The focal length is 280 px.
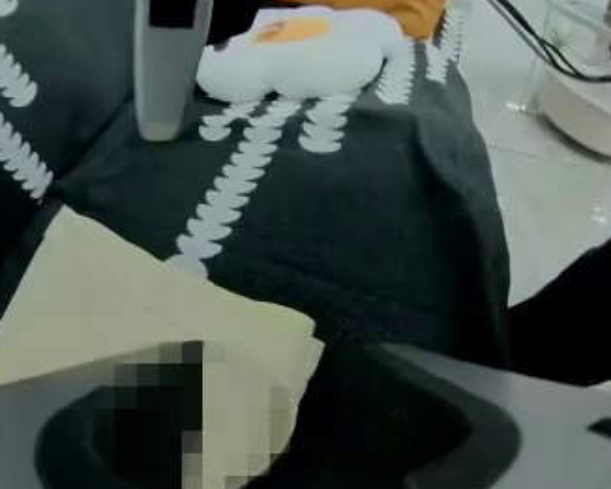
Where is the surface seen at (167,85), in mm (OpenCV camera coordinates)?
(-63, -73, 108)

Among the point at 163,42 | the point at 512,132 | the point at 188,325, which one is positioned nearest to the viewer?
the point at 163,42

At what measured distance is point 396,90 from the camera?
1.067 ft

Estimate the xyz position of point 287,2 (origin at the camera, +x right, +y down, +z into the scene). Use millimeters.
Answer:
(-26, -491, 454)

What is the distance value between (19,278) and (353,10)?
618 mm

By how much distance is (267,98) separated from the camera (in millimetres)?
350

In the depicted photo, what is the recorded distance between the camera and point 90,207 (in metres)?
0.277

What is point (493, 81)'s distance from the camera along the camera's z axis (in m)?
1.067

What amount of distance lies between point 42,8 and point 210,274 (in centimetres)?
47.4

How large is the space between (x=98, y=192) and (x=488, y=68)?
1.673 meters

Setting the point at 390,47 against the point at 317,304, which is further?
the point at 390,47

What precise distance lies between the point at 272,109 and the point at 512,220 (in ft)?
2.305

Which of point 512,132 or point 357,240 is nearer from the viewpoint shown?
point 357,240

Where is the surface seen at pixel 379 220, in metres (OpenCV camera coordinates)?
(0.061, -0.020, 0.231)

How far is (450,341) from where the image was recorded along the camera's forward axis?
0.175 metres

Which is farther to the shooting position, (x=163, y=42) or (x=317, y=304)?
(x=317, y=304)

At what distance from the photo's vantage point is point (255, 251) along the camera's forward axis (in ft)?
0.734

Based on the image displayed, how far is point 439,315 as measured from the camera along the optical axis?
0.611ft

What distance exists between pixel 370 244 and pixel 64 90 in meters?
0.461

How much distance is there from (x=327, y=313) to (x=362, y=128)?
200mm

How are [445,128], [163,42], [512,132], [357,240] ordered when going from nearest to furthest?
[163,42], [357,240], [445,128], [512,132]

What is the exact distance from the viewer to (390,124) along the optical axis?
0.934 ft

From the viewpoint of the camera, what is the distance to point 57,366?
0.169 metres
